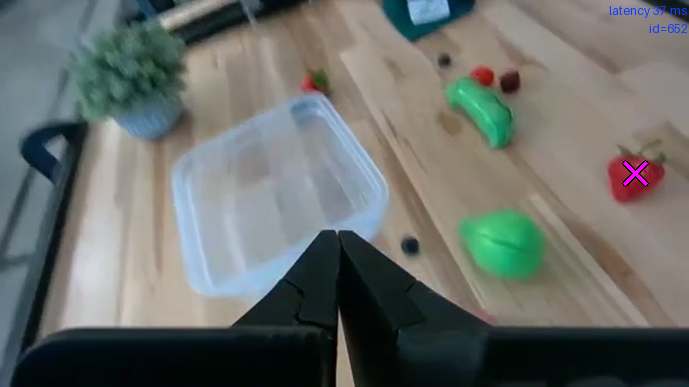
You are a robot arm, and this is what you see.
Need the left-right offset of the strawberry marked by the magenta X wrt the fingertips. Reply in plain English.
The side offset from the fingertips to the strawberry marked by the magenta X works out to 0.228 meters right.
